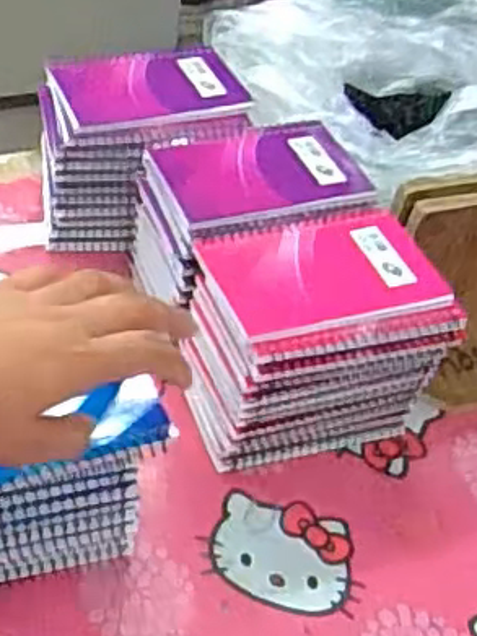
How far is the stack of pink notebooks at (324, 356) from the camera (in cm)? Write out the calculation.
Edge pixels: (188, 339), (461, 339)
True span ≈ 17.0 cm
Apparent span = 461 − 188 = 273 px
Focal length ≈ 930 px
Depth = focal length × true span ÷ apparent span = 930 × 17.0 ÷ 273 = 57.9 cm
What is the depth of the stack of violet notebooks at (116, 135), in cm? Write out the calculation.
Edge pixels: (39, 105), (250, 105)
True span ≈ 15.7 cm
Apparent span = 250 − 39 = 211 px
Depth = focal length × true span ÷ apparent span = 930 × 15.7 ÷ 211 = 69.2 cm
